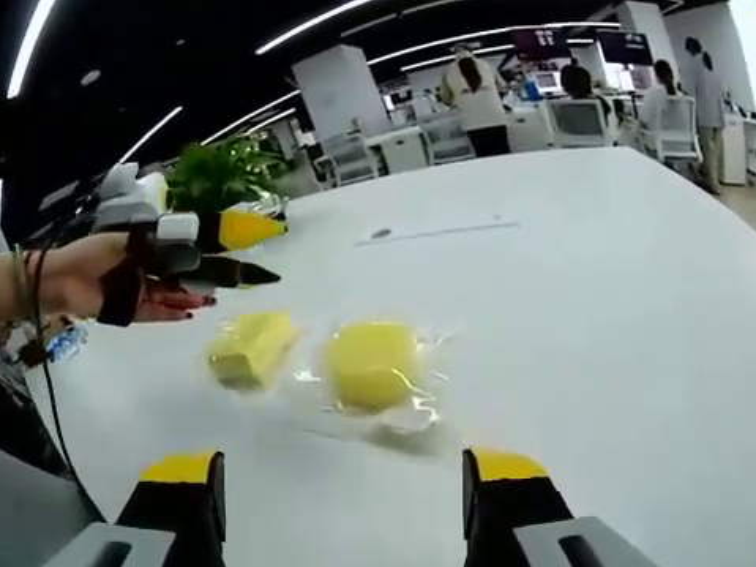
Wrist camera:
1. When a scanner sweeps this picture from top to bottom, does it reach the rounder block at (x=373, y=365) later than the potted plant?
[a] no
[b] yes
[b] yes
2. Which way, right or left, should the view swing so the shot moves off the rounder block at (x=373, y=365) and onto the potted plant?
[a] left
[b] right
[a] left
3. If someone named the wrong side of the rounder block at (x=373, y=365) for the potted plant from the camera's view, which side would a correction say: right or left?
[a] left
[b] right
[a] left
